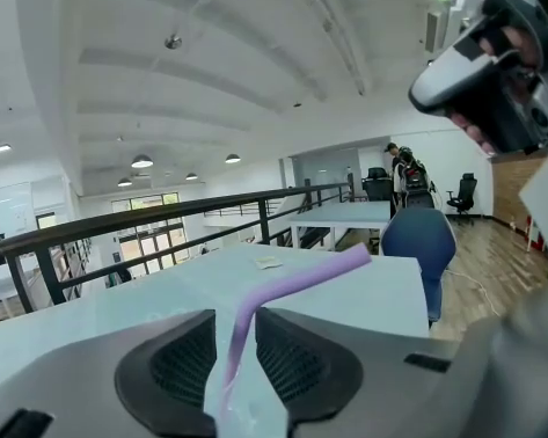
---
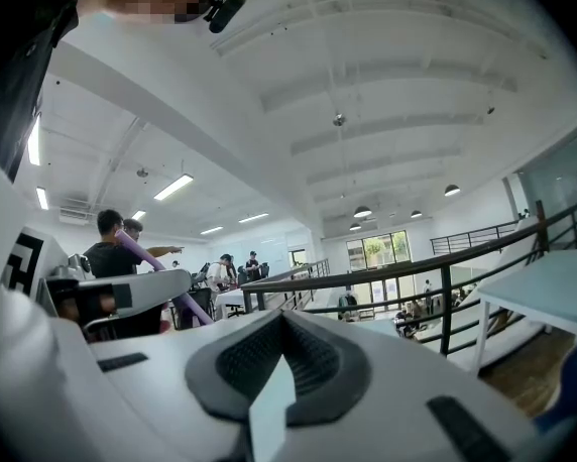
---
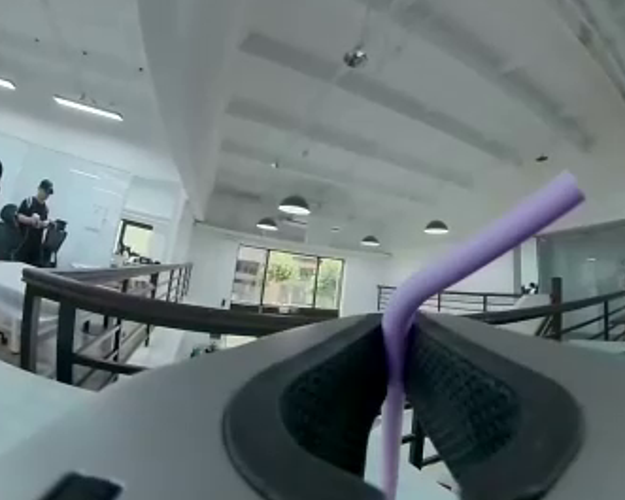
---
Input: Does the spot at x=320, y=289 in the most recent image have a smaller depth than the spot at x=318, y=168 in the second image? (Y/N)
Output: N
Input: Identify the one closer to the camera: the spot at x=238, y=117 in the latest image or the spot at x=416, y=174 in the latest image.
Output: spot at x=238, y=117 in the latest image
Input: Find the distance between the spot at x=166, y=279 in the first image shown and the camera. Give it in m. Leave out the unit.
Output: 0.52
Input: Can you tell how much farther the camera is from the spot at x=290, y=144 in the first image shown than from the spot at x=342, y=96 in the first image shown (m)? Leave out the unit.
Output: 1.04
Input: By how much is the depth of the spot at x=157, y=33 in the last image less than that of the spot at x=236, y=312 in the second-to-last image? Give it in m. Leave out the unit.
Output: 1.85
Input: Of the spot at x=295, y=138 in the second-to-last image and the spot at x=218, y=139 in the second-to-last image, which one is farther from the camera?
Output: spot at x=295, y=138 in the second-to-last image
